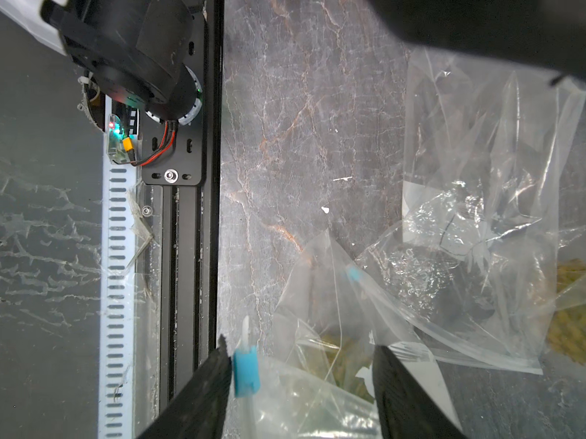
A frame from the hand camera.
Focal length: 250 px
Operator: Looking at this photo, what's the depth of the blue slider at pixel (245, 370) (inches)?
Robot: around 3.8 in
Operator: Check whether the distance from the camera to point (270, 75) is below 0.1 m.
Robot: no
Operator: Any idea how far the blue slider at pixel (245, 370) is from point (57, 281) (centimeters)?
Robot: around 33.0 cm
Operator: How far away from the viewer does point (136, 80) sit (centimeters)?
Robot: around 19.1 cm
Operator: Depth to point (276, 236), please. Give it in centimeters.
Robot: around 31.5 cm
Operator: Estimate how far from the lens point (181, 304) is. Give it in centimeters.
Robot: around 30.9 cm
